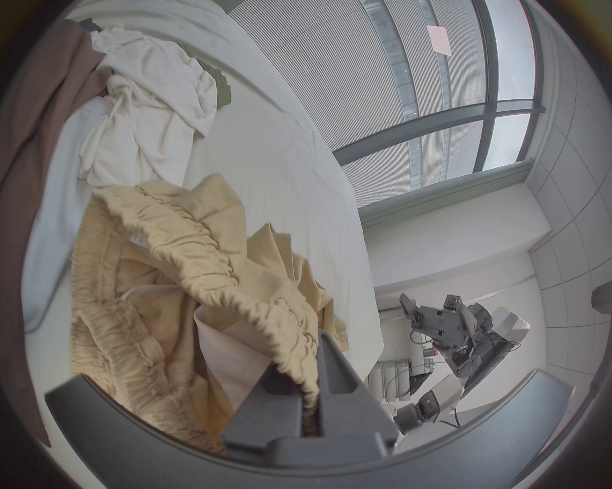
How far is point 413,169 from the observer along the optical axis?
1402mm

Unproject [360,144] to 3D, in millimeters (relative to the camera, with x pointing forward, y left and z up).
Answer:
(1251, -476, 868)

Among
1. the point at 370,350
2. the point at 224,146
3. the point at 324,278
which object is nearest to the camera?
the point at 224,146

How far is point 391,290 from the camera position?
7.158 ft

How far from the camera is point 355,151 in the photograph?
126.9 centimetres

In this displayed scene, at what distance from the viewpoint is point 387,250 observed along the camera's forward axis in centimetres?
194.9

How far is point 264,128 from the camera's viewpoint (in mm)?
348

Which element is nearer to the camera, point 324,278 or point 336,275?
point 324,278

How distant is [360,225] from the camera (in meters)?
1.31

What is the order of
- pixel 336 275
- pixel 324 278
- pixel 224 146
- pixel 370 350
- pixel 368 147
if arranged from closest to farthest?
pixel 224 146
pixel 324 278
pixel 336 275
pixel 370 350
pixel 368 147

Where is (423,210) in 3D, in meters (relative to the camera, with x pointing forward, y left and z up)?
(1.770, -1.471, 0.419)

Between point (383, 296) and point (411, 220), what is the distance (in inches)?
48.97

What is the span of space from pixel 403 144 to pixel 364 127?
378 mm

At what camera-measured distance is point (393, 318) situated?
215.0 cm

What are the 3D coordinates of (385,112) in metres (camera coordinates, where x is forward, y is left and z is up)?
(1.012, -0.628, 1.043)

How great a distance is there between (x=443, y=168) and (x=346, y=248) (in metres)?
1.66

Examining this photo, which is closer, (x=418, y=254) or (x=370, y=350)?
(x=370, y=350)

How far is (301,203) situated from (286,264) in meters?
0.29

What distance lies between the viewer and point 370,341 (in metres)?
0.70

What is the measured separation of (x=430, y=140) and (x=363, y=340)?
1652 millimetres

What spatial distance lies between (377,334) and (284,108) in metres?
1.22

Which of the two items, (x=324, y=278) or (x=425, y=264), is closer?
(x=324, y=278)

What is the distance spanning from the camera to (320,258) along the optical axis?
433 millimetres
